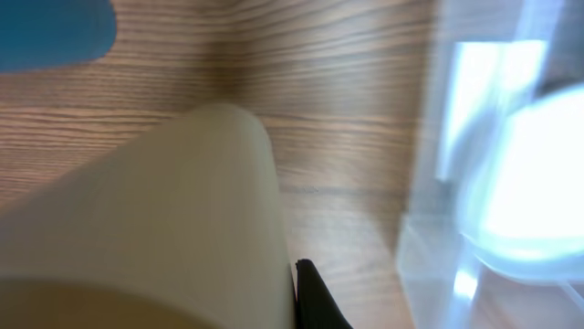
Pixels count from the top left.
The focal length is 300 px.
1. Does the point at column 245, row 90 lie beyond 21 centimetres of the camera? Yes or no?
Yes.
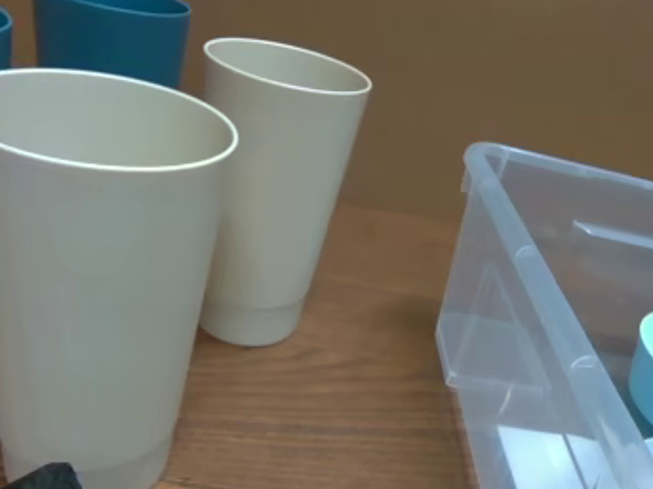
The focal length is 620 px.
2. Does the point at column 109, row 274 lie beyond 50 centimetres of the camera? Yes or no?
No.
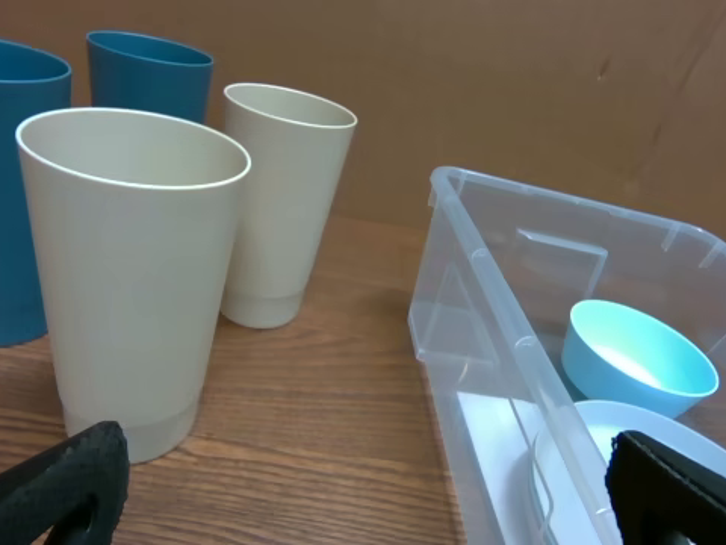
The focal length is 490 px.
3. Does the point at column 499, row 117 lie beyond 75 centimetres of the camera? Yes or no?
No.
